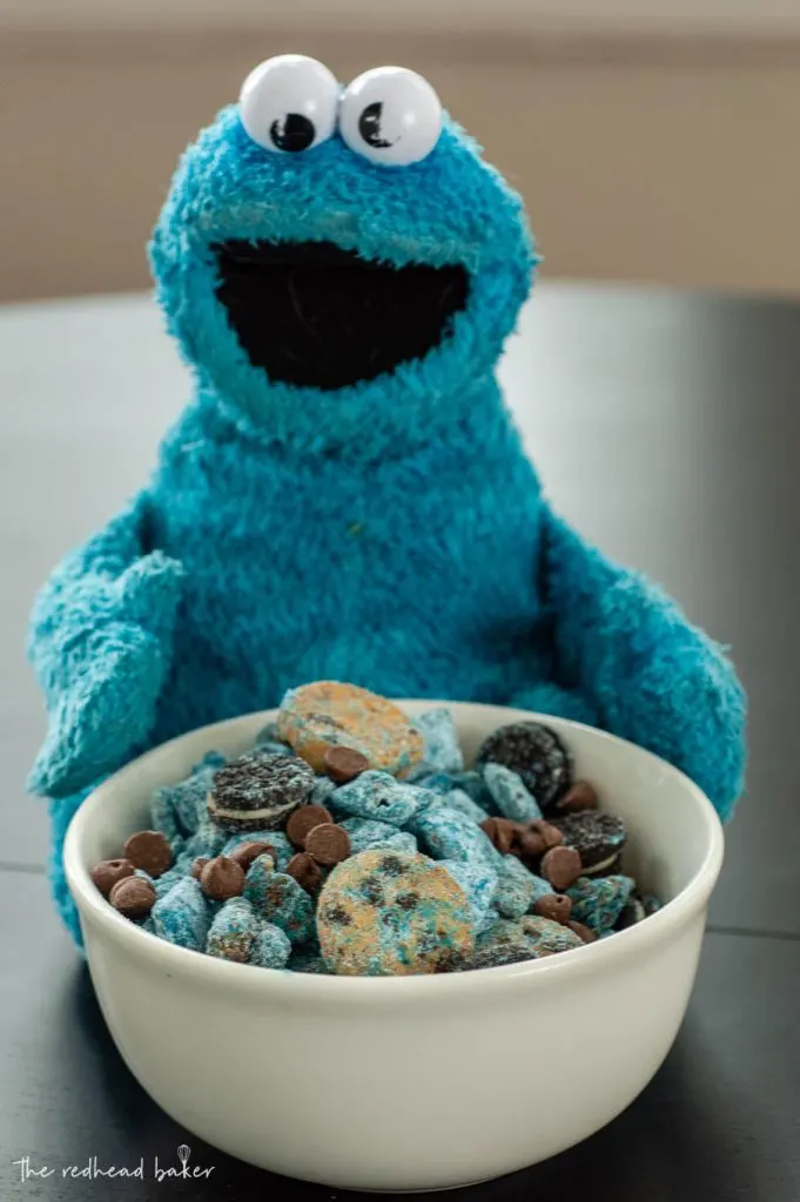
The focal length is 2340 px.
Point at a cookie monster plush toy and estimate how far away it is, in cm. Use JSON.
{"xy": [349, 464], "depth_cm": 66.6}
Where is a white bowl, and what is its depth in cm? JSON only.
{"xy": [416, 1030], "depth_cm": 51.4}
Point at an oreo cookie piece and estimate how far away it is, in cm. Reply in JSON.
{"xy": [259, 791], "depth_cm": 58.5}
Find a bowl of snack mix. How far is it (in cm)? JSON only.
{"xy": [392, 932], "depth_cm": 53.6}
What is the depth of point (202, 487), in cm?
67.9
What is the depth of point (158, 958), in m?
0.529
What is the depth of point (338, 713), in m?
0.619
